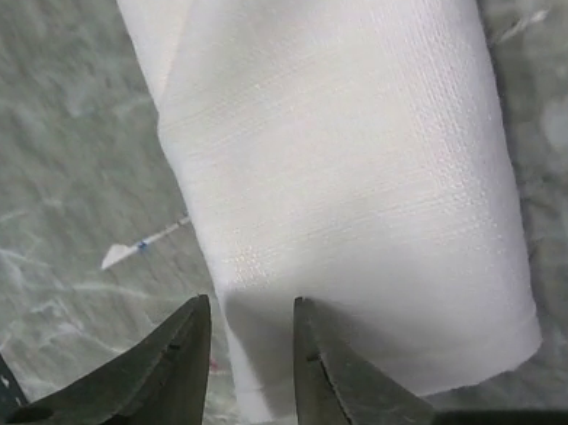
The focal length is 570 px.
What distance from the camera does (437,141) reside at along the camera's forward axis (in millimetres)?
126

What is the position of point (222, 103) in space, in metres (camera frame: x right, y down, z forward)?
(-0.015, -0.026, 0.140)

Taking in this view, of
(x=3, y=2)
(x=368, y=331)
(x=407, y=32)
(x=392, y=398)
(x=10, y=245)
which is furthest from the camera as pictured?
(x=10, y=245)

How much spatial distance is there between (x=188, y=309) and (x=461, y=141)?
7.1 centimetres

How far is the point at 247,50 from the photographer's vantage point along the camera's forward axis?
0.135 metres

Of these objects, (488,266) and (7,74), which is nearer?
(488,266)

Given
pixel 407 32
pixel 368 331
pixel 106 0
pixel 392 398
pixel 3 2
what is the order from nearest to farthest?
pixel 392 398 < pixel 407 32 < pixel 368 331 < pixel 106 0 < pixel 3 2

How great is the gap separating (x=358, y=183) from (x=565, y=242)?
53 mm

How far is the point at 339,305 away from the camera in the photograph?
0.475ft

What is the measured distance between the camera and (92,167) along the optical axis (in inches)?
8.13

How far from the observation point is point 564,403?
0.150 meters

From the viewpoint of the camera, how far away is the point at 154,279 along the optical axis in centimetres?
20.9

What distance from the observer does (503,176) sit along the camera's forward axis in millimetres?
126

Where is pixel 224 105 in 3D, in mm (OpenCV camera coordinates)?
(-15, -26, 140)

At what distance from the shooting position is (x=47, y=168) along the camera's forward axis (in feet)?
0.716

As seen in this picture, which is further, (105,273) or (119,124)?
(105,273)

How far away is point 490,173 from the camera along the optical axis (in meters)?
0.125

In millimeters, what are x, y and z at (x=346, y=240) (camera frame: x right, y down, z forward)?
(15, 7, 139)

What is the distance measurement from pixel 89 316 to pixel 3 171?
6.9 cm

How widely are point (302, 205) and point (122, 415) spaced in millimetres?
79

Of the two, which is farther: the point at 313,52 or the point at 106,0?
the point at 106,0

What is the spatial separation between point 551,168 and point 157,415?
0.345ft

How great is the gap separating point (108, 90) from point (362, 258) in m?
0.107
